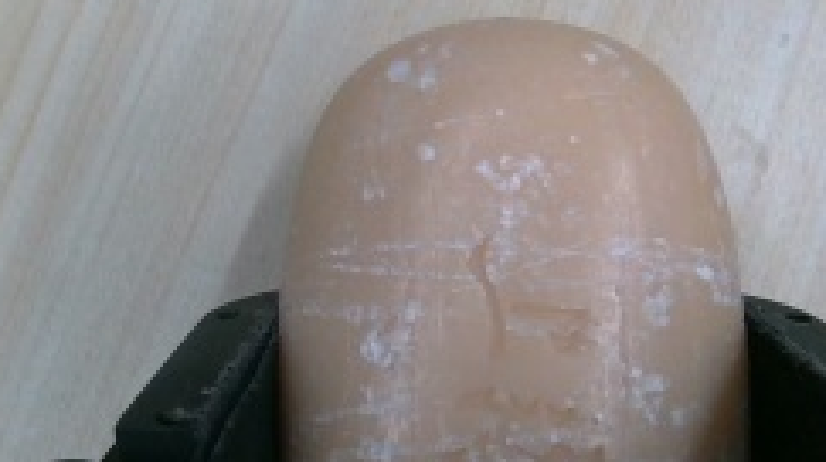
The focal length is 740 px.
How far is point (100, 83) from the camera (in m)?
0.122
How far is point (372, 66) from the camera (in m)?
0.088
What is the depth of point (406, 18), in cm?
12.4
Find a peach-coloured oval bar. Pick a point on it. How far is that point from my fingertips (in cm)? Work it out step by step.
Where the fingertips would meet: pixel (501, 348), depth ~ 11.4 cm
Peach-coloured oval bar: pixel (508, 354), depth ~ 7.3 cm
Ahead = object depth - fingertip depth = 7.3 - 11.4 = -4.1 cm
Right of the fingertips ~ -0.3 cm
Down from the fingertips ~ -0.2 cm
Straight-line distance = sqrt(ahead**2 + right**2 + down**2) = sqrt((-4.1)**2 + (-0.3)**2 + (-0.2)**2) = 4.1 cm
